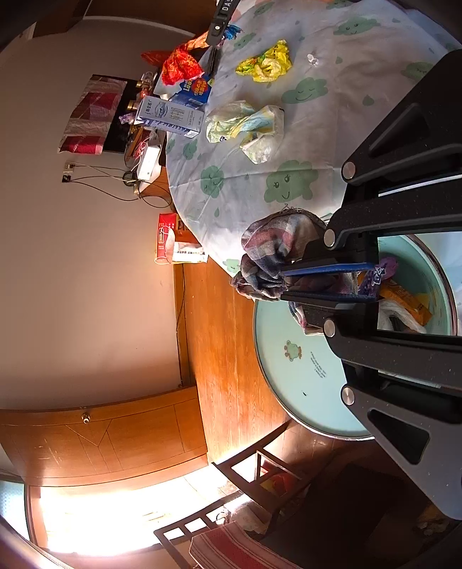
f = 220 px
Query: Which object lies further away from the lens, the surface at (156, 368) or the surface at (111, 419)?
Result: surface at (156, 368)
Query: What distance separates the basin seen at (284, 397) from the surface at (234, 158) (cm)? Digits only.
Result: 32.0
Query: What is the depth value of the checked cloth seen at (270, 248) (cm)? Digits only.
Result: 12.4
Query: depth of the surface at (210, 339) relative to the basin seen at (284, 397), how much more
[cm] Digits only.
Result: 128.2
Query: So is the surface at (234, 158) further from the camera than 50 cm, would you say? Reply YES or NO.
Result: NO
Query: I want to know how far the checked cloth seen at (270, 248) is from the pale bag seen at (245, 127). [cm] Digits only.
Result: 19.6
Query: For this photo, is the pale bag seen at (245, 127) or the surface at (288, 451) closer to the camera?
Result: pale bag seen at (245, 127)
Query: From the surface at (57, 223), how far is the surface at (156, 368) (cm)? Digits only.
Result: 138.0
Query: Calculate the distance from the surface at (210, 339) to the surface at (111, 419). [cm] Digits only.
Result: 102.0
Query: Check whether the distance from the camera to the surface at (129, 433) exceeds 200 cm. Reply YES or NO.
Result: NO
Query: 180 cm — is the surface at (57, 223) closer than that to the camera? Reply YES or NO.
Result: YES
